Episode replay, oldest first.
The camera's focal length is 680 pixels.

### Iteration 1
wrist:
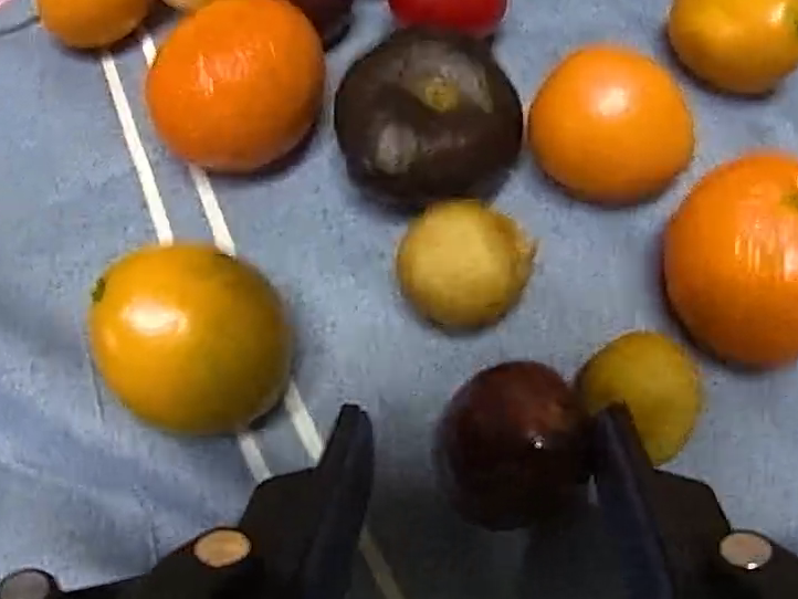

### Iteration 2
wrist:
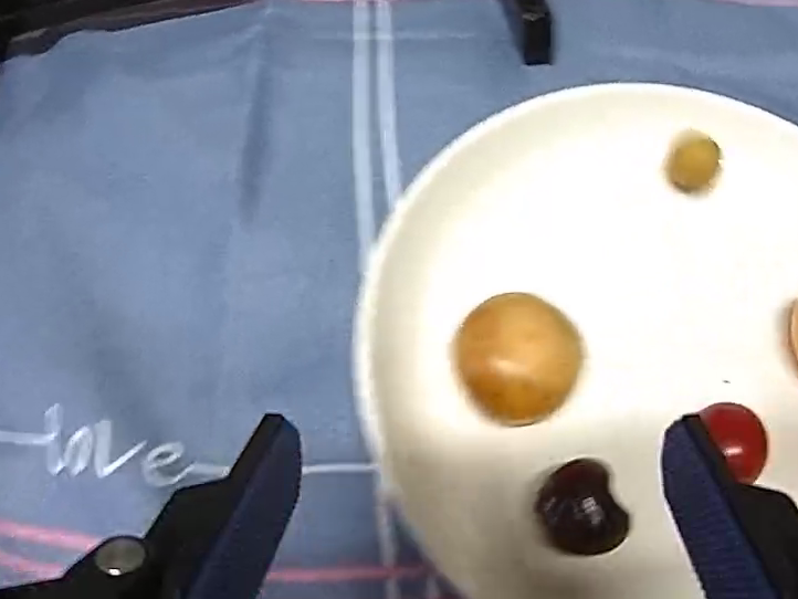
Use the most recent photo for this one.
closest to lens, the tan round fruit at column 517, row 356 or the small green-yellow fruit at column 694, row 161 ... tan round fruit
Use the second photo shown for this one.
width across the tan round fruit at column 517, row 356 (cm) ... 4.4
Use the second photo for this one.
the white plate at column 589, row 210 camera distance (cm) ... 28.8
